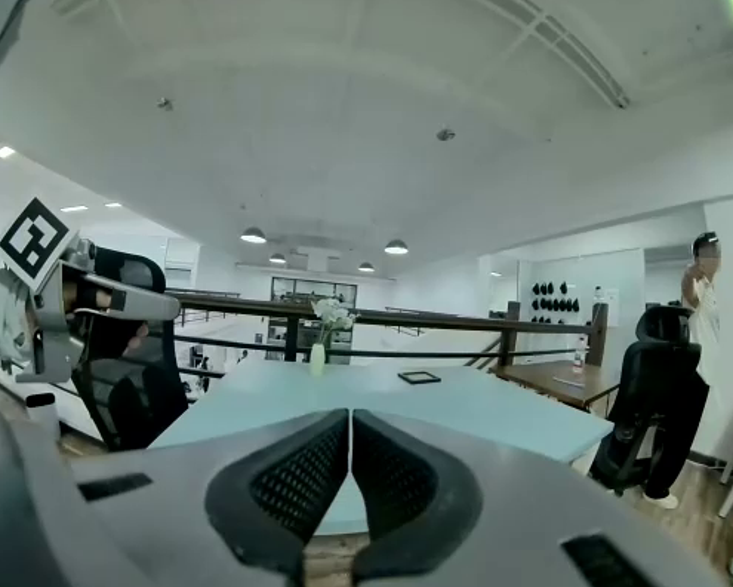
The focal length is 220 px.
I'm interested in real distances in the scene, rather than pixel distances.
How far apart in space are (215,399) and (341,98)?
310.9 centimetres

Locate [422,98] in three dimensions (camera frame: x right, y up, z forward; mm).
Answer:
(698, 2323, 2148)

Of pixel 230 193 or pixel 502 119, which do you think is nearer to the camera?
pixel 502 119

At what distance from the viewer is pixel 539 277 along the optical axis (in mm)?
4212

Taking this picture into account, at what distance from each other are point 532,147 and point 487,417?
383.0 cm

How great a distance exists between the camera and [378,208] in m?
4.660

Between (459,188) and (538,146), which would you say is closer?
(538,146)

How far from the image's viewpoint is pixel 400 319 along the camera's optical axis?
3.795ft

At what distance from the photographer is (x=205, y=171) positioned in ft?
8.731

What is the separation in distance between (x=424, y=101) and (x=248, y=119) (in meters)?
2.166

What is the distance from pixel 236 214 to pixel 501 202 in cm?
504.4

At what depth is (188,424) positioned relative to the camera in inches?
14.37

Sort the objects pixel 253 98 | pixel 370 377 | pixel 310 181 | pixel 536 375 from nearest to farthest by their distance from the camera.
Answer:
pixel 370 377 → pixel 536 375 → pixel 253 98 → pixel 310 181

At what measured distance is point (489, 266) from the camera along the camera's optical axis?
4.075 m

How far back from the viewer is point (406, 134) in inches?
107.73

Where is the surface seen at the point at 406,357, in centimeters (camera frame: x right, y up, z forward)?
(22.2, -35.5, 119.8)

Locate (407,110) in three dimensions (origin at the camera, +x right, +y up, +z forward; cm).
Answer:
(54.4, 229.5, 233.9)

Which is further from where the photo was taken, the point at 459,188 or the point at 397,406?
the point at 459,188

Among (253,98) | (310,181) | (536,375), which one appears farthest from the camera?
(310,181)

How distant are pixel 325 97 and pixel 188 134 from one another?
5.707 ft

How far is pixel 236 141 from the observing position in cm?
240.5

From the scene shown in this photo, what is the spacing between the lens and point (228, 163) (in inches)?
108.36

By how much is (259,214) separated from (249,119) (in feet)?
8.455
